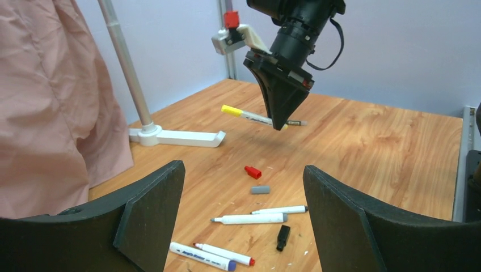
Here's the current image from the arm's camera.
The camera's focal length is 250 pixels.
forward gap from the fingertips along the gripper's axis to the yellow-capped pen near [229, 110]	20 cm
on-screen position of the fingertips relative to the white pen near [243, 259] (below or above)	above
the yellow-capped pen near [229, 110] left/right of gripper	left
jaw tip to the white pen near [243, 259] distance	20 cm
